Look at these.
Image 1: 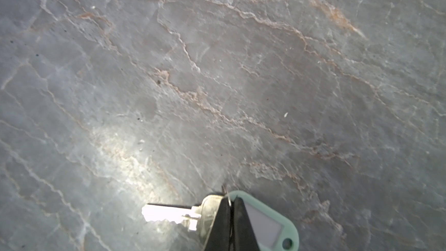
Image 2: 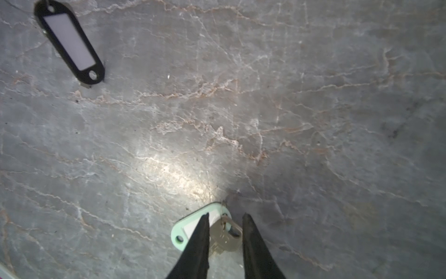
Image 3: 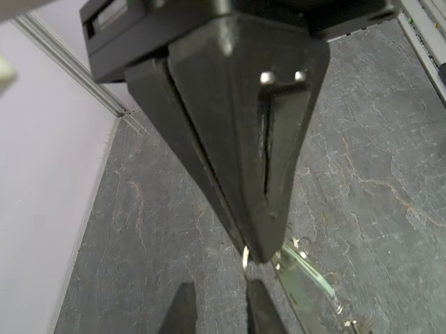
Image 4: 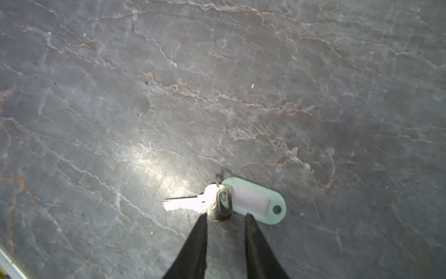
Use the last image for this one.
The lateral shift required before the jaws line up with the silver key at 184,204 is one inch left.
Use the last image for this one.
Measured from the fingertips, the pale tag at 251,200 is one inch away.
